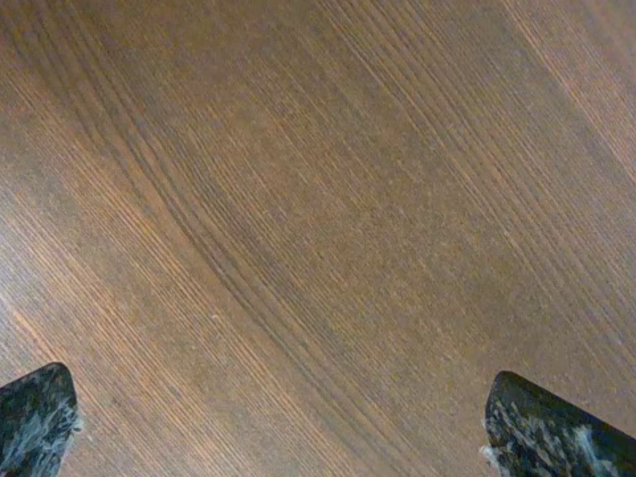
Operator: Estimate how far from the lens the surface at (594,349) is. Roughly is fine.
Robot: about 313mm
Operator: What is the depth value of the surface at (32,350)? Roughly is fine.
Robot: about 246mm
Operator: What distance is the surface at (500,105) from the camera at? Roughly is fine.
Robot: about 307mm
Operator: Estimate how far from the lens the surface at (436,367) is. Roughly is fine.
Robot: about 291mm
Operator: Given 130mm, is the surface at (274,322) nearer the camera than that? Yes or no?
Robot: no
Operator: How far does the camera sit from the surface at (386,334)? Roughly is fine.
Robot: about 286mm
